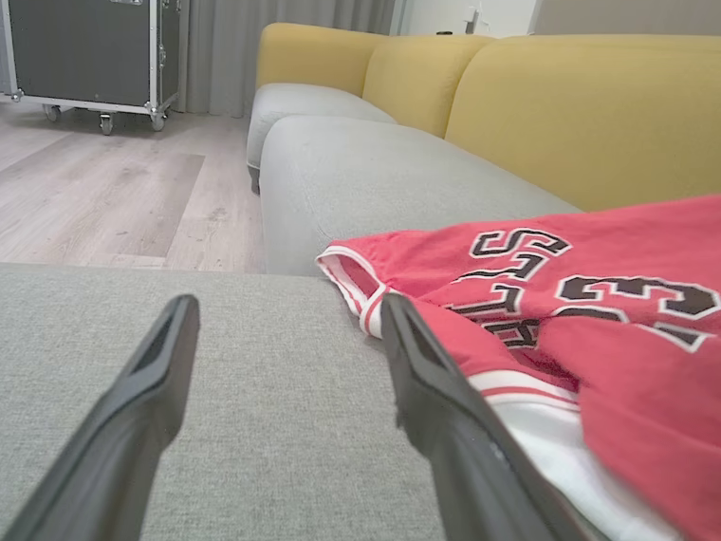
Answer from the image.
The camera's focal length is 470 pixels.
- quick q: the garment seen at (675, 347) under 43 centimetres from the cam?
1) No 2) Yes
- 2
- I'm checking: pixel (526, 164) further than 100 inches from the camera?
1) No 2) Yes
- 1
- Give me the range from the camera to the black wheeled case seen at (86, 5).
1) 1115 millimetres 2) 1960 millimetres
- 2
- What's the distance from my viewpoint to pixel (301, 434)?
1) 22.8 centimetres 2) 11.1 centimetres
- 1
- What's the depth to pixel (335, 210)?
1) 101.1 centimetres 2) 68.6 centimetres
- 2
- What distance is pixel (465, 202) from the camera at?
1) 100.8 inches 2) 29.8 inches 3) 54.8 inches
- 2
